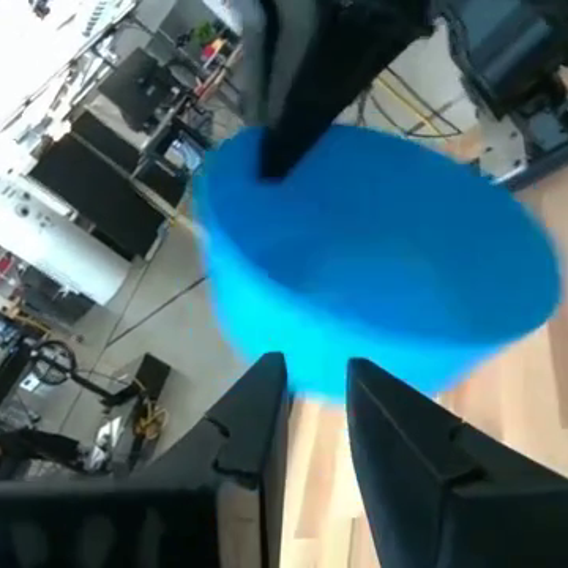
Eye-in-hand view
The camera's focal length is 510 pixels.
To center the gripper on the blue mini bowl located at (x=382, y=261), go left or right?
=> Right.
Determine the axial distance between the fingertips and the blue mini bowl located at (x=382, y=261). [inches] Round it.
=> 4 inches.
